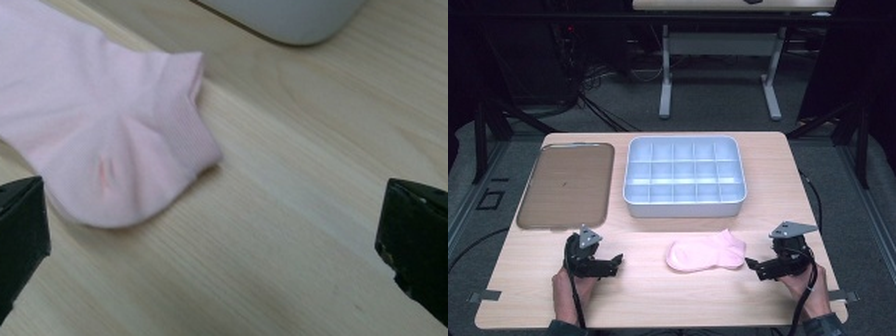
pixel (147, 118) depth value:
166 millimeters
which nearer pixel (421, 217) vs pixel (133, 16):
pixel (421, 217)
estimated depth of pixel (301, 116):
175 millimeters
the sock at (62, 103) z-depth:
166 millimeters
camera-to-pixel (405, 47) distance:
204 millimeters
